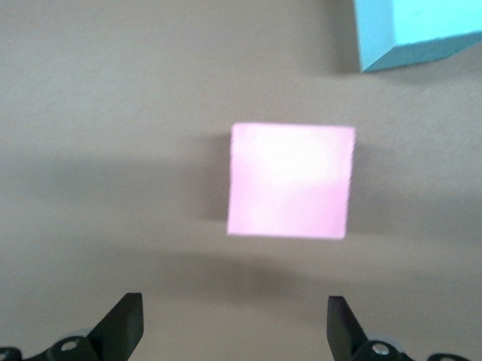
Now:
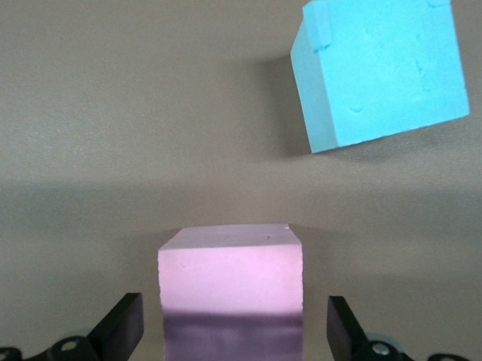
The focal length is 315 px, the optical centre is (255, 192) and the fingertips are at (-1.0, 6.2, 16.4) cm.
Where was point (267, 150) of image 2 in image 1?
[322, 65]
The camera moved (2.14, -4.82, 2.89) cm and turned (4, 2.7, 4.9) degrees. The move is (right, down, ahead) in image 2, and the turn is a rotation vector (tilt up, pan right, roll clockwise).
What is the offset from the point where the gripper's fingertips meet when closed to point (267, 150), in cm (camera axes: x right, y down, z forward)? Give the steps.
Same point in image 1: (322, 65)
Lens distortion: small
With the camera's turn undone = (322, 65) rotated by (-4, -2.7, -4.9) degrees = (295, 86)
Disparity in y = 86 − 150 = -64 px
Pixels from centre = 86 − 192 = -106 px
Depth = (focal length × move down − pixels from centre × move ahead) / disparity = (315 × (-4.82) − (-106) × 2.89) / (-64) = (-1518.3 − (-306.34)) / (-64) = -1211.96 / (-64) = 18.9 cm
Right of the camera = (x − centre x) × depth / focal length = (267 − 255) × 18.9 / 315 = 0.7 cm
Down from the camera = (y − centre y) × depth / focal length = (150 − 192) × 18.9 / 315 = -2.5 cm
Offset = (right, down, depth) − fingertips = (0.7, -2.5, 18.9) − (-1.0, 6.2, 16.4) = (1.7, -8.7, 2.5) cm
Between the fingers? no
